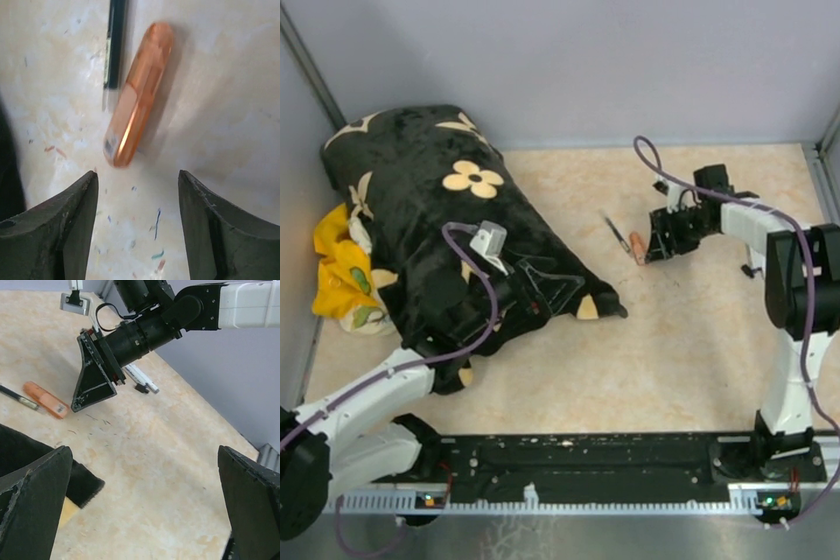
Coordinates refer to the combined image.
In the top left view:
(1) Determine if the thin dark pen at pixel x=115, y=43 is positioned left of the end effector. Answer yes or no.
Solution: yes
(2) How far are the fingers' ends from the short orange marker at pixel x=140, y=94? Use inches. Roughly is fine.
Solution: about 2 inches
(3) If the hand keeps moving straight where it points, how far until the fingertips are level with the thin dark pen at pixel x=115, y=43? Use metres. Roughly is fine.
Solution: about 0.06 metres
